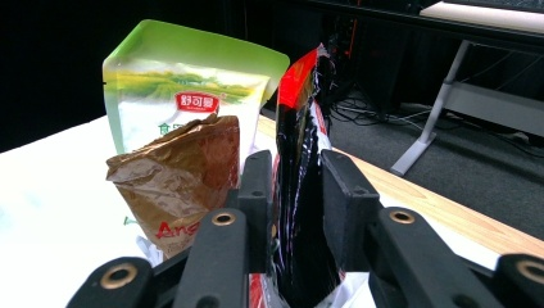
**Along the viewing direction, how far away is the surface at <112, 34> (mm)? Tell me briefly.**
It's roughly 1087 millimeters from the lens.

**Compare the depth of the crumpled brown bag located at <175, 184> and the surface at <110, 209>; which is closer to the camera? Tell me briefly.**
The crumpled brown bag located at <175, 184>, by the look of it.

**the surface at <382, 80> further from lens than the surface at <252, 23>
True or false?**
true

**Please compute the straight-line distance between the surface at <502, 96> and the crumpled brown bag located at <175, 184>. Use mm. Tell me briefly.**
Straight line: 1660 millimeters.

